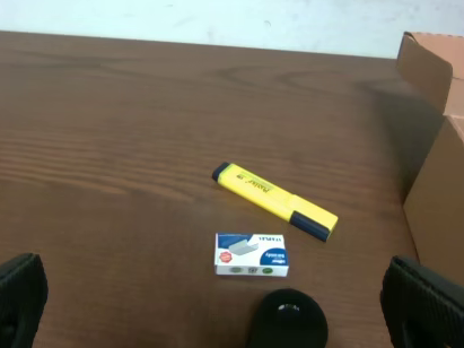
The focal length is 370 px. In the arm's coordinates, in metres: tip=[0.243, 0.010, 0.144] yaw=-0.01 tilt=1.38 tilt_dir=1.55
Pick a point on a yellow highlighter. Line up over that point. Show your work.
Yellow highlighter: at (285, 205)
Going straight down, the gripper lands: below the picture
Offset right in the picture ≈ 0.068 m
Offset up in the picture ≈ 0.163 m
Picture right, in the arm's axes = (cos(yaw), sin(yaw)) = (cos(-0.01), sin(-0.01)) = (1.000, -0.010)
Picture up, in the arm's axes = (-sin(yaw), cos(yaw)) = (0.010, 1.000)
Move = offset right · picture right + offset up · picture up = 0.068 · (1.000, -0.010) + 0.163 · (0.010, 1.000) = (0.070, 0.162) m
New position = tip + move = (0.243, 0.010) + (0.070, 0.162) = (0.313, 0.172) m
Length of the move = √(0.070² + 0.162²) = 0.176 m
Lined up to begin with (within 0.02 m)? 0.176 ≥ 0.02, so no
